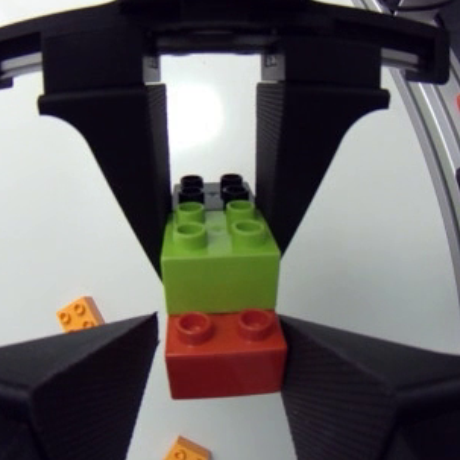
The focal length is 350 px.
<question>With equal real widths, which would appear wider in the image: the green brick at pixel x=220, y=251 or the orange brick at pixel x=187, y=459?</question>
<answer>The green brick</answer>
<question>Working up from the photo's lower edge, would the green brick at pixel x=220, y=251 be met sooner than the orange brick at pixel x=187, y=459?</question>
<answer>No</answer>
